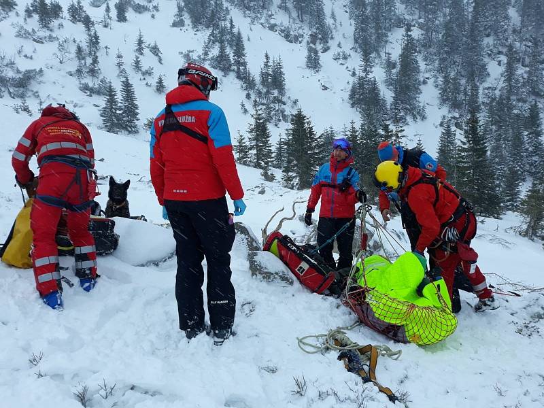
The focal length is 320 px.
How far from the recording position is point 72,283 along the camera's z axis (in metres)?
3.08

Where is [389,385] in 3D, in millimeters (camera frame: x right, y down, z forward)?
(836, 1292, 2260)

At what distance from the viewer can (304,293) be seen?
365cm

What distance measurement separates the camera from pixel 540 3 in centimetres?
6575

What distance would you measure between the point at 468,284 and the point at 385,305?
1.72 m

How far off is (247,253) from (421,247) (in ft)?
7.41

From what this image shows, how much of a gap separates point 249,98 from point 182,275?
174ft

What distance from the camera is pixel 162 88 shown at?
155 feet

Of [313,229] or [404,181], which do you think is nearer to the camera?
[404,181]

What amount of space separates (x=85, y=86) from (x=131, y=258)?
45.8 meters

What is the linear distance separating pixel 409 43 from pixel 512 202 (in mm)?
47271

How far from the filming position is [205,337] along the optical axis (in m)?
2.56

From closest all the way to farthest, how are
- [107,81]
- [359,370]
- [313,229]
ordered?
[359,370] → [313,229] → [107,81]

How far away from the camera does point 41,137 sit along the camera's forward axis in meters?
3.02

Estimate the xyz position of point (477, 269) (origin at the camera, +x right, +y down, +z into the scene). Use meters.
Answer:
(2.38, 0.76, 3.68)

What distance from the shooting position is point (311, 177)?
24.8m

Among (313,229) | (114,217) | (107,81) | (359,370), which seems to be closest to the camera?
(359,370)

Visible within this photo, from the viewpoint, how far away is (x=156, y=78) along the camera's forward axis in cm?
4934

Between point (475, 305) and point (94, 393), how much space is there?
12.9ft

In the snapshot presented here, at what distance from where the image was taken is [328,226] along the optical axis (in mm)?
4328

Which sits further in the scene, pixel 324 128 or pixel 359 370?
pixel 324 128

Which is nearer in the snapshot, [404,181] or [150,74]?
[404,181]

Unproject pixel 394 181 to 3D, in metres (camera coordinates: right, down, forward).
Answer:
(1.35, -0.24, 3.48)
